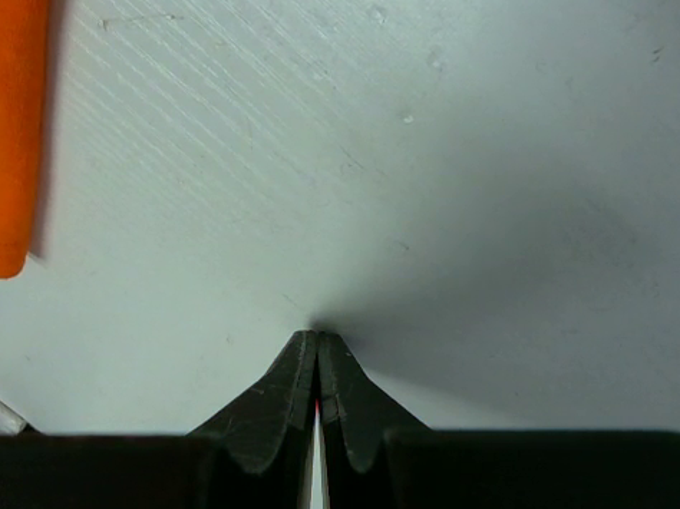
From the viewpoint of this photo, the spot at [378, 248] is 4.7 inches away.
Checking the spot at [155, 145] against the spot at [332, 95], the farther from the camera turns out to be the spot at [155, 145].
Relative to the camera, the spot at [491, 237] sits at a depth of 4.2 inches.
